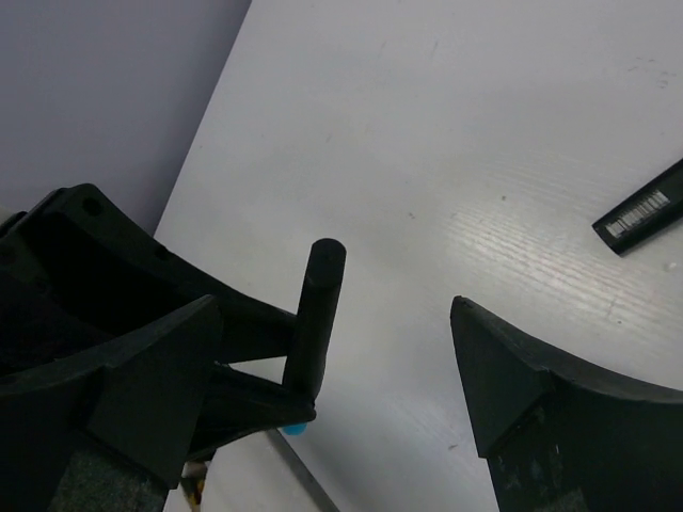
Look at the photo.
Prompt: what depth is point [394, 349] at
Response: Approx. 0.332 m

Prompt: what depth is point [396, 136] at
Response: Approx. 0.376 m

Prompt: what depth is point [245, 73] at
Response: Approx. 0.571 m

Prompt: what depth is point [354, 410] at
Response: Approx. 0.345 m

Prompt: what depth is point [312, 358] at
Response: Approx. 0.165 m

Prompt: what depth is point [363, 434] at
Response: Approx. 0.336 m

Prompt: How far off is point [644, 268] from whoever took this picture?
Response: Approx. 0.236 m

